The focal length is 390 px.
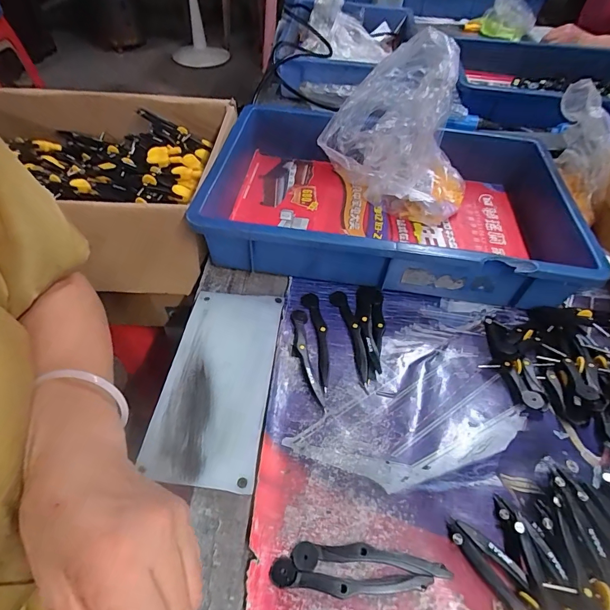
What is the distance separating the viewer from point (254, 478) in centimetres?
30.9

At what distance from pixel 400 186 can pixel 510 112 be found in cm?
32.3

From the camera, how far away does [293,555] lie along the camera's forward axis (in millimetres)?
278

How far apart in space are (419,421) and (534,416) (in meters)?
0.109

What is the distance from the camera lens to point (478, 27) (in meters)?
1.061

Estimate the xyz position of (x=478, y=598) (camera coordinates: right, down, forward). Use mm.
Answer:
(122, 206, 271)

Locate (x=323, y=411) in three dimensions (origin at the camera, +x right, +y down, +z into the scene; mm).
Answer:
(17, 98, 353)

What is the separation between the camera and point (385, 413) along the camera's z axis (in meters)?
0.356

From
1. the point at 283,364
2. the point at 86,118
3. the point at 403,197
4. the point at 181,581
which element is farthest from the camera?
the point at 86,118

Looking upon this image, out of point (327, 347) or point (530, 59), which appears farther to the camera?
point (530, 59)

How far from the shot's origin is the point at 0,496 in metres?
0.199

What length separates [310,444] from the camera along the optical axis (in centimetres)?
33.4

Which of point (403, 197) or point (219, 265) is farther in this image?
point (403, 197)

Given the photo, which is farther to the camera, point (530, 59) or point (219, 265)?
point (530, 59)

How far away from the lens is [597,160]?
0.467 meters

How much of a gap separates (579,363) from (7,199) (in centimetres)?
48.2

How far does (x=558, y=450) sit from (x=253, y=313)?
0.312 meters

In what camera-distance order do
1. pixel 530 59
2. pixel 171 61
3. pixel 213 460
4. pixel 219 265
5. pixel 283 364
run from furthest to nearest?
pixel 171 61 > pixel 530 59 > pixel 219 265 > pixel 283 364 > pixel 213 460

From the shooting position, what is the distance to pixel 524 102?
65.5cm

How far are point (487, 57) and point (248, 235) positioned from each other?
0.764 metres

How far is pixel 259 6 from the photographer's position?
1942 mm

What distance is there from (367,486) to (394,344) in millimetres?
146

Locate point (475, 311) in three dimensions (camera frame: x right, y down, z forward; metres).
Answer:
(0.193, 0.007, 0.437)
